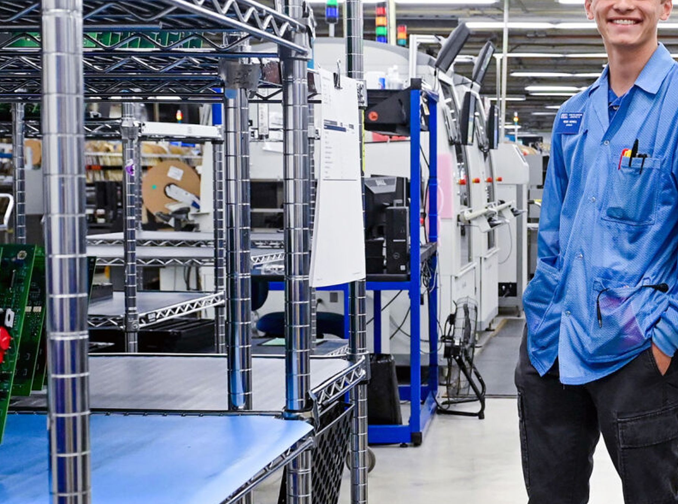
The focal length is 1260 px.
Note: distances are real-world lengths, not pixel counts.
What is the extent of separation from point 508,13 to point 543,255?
14.8 metres

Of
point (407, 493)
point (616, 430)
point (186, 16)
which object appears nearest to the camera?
point (186, 16)

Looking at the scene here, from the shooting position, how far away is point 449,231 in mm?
8194

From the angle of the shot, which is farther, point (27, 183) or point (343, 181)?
point (27, 183)

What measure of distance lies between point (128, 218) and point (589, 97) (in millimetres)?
2260

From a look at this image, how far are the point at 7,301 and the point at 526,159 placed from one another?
13.6m

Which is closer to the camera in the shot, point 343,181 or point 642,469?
point 343,181

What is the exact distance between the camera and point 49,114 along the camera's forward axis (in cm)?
118

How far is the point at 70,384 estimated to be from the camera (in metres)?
1.21

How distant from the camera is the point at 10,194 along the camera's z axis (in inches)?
522

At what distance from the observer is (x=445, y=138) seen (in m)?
8.26

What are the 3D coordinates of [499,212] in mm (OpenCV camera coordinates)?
(1485, -364, 11599)

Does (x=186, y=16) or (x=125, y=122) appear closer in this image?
(x=186, y=16)

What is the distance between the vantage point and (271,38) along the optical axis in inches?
71.3

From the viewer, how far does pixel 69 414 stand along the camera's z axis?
3.95 feet

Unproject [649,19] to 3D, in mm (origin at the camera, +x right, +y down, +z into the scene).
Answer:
(722, -540, 2911)

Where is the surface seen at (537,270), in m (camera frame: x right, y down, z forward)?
(0.48, 0.04, 3.02)

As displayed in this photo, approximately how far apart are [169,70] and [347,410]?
27.0 inches

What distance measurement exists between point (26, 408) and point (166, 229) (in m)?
7.18

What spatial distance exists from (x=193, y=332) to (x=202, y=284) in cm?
286

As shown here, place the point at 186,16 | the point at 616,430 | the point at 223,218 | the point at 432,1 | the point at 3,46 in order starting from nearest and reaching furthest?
the point at 186,16, the point at 3,46, the point at 616,430, the point at 223,218, the point at 432,1

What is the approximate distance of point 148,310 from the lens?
428cm

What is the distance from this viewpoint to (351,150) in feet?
7.56
